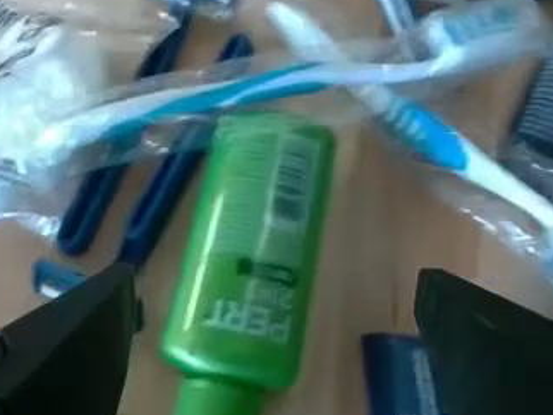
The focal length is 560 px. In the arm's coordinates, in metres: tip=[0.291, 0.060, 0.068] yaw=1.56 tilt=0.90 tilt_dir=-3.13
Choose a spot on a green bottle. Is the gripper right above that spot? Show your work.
Green bottle: pixel (249, 278)
Spot straight below the gripper: (270, 359)
Error right in the image ≈ -0.004 m
Error up in the image ≈ 0.019 m
Image right, in the arm's axes = (cos(yaw), sin(yaw)) = (cos(1.56), sin(1.56)) = (0.011, 1.000)
Image up, in the arm's axes = (-sin(yaw), cos(yaw)) = (-1.000, 0.011)
Move = error right · image right + error up · image up = -0.004 · (0.011, 1.000) + 0.019 · (-1.000, 0.011) = (-0.019, -0.004) m
Target = tip + move = (0.291, 0.060) + (-0.019, -0.004) = (0.272, 0.056) m
Distance to move = √((-0.019)² + (-0.004)²) = 0.019 m
Lined up (within 0.02 m)? 0.019 < 0.02, so yes
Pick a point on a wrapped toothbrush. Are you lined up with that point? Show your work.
Wrapped toothbrush: pixel (428, 132)
Spot straight below the gripper: (270, 359)
Error right in the image ≈ 0.055 m
Error up in the image ≈ 0.075 m
Image right, in the arm's axes = (cos(yaw), sin(yaw)) = (cos(1.56), sin(1.56)) = (0.011, 1.000)
Image up, in the arm's axes = (-sin(yaw), cos(yaw)) = (-1.000, 0.011)
Move = error right · image right + error up · image up = 0.055 · (0.011, 1.000) + 0.075 · (-1.000, 0.011) = (-0.074, 0.056) m
Target = tip + move = (0.291, 0.060) + (-0.074, 0.056) = (0.217, 0.116) m
Distance to move = √((-0.074)² + 0.056²) = 0.093 m
Lined up (within 0.02 m)? 0.093 ≥ 0.02, so no
